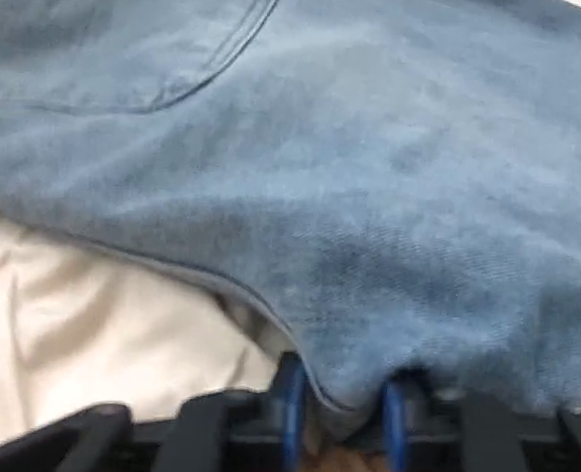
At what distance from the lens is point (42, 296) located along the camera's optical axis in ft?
0.599

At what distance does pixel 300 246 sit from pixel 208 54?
0.409 feet

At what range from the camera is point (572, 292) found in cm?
13.1

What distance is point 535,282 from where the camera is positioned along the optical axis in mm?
131

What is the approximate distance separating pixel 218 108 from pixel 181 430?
143 mm

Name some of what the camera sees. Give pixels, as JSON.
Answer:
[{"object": "light-blue jeans", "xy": [424, 159]}]

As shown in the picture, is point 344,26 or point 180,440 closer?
point 180,440

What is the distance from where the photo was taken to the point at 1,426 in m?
0.155

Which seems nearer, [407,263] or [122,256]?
[407,263]

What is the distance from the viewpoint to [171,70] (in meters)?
0.235

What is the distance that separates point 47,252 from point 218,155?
6.7cm

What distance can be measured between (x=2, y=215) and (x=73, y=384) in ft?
0.247

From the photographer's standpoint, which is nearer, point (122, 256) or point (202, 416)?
point (202, 416)

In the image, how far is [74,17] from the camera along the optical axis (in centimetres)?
25.6

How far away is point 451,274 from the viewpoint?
5.38 inches

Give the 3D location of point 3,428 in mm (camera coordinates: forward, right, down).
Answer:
(155, -85, 56)

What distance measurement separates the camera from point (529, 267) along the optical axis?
0.434 feet

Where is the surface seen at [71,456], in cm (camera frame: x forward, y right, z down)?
(7.9, -3.2, 3.2)
